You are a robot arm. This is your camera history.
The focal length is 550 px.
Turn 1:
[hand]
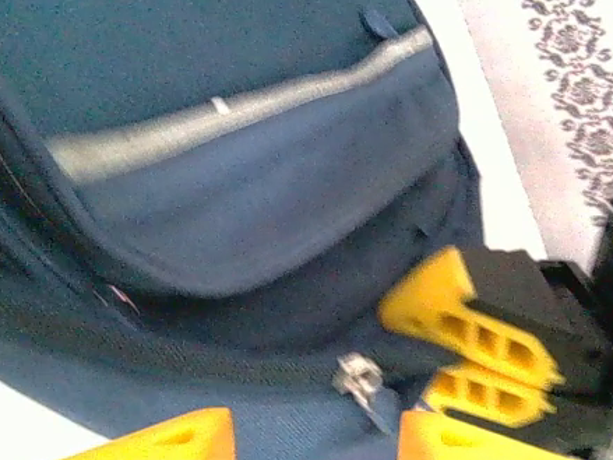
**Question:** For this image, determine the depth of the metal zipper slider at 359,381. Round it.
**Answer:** The camera is 15 cm from the metal zipper slider at 359,381.

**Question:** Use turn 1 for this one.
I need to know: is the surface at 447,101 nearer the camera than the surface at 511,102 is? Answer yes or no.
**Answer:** yes

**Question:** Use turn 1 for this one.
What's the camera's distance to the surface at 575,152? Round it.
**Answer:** 63 cm, roughly.

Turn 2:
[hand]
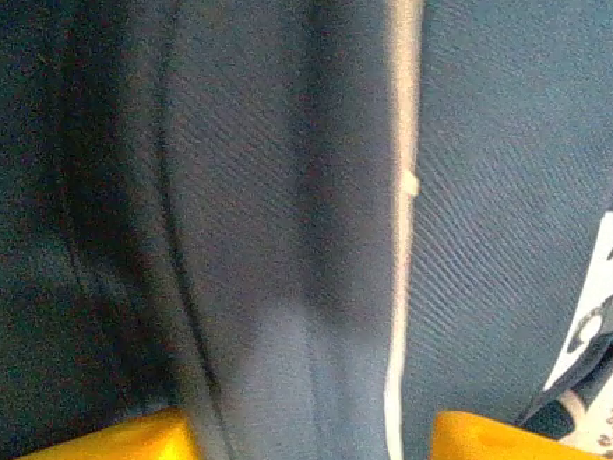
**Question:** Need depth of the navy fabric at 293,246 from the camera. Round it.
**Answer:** Approximately 8 cm.

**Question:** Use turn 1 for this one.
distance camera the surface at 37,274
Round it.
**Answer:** Roughly 14 cm.

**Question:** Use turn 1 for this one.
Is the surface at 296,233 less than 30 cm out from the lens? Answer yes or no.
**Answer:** yes

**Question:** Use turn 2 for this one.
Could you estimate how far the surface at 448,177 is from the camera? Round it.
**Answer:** About 11 cm from the camera.

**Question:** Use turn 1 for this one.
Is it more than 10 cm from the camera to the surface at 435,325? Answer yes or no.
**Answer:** yes

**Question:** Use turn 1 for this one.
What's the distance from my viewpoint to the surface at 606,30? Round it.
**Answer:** The surface at 606,30 sits about 57 cm away.

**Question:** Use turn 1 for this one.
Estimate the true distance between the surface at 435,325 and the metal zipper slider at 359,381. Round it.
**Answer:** roughly 6 cm

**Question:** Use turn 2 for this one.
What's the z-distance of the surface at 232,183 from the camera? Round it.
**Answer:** About 7 cm from the camera.

